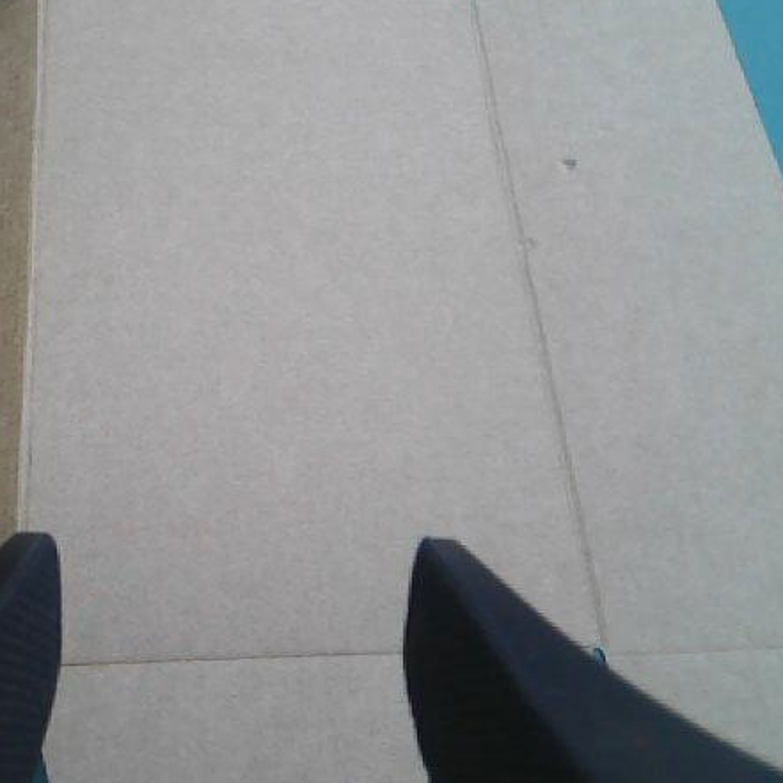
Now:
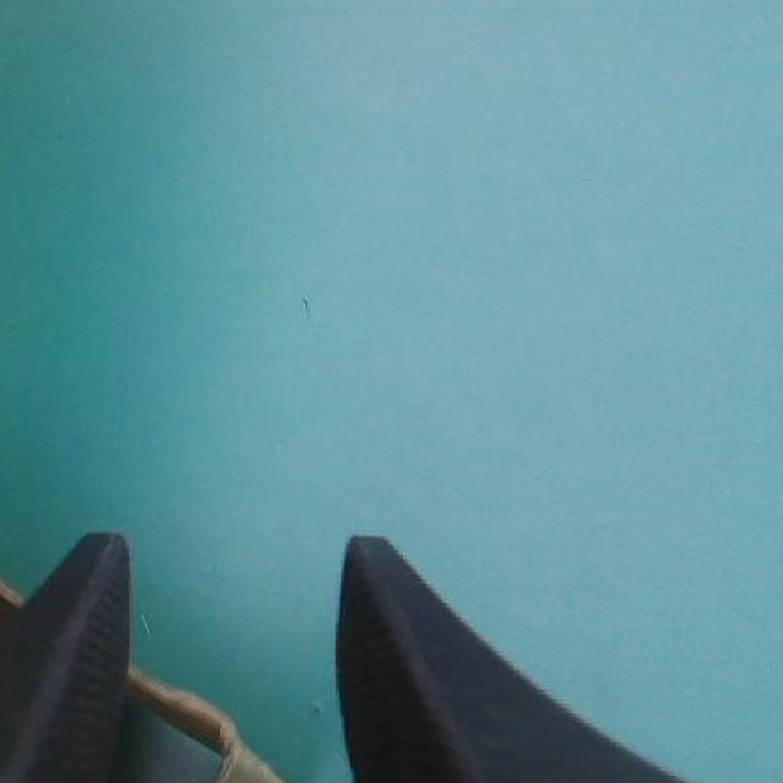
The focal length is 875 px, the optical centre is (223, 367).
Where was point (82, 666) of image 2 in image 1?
on the gripper
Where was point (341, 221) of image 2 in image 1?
out of view
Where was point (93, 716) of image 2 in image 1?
on the gripper
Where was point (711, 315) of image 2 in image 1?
out of view
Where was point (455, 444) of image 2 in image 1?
[615, 135]
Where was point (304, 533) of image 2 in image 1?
[445, 205]
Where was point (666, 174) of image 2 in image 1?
out of view
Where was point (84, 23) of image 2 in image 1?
out of view
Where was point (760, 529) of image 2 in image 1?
out of view
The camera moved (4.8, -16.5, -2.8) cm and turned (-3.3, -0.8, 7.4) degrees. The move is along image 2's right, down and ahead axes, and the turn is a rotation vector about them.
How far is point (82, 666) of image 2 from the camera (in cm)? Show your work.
In image 1: it moves with the camera, so can't triangulate
Depth ≈ 9.1 cm
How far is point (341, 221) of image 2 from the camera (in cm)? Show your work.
In image 1: out of view, so can't triangulate
Depth ≈ 41.6 cm
